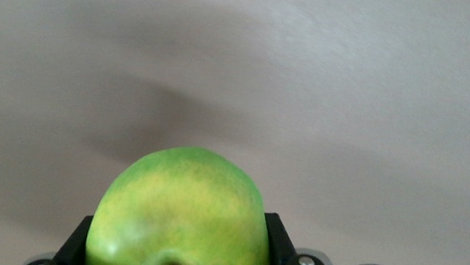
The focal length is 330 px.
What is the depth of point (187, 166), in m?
0.13
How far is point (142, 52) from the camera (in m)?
0.28
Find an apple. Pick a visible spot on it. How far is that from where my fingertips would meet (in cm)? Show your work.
Where the fingertips would meet: pixel (182, 224), depth ≈ 16.4 cm
Apple: pixel (178, 236), depth ≈ 11.4 cm
Ahead = object depth - fingertip depth = 11.4 - 16.4 = -5.0 cm
Right of the fingertips ≈ 0.2 cm
Down from the fingertips ≈ -1.4 cm
Distance = √(ahead² + right² + down²) = √((-5.0)² + 0.2² + (-1.4)²) = 5.2 cm
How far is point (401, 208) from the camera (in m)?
0.29
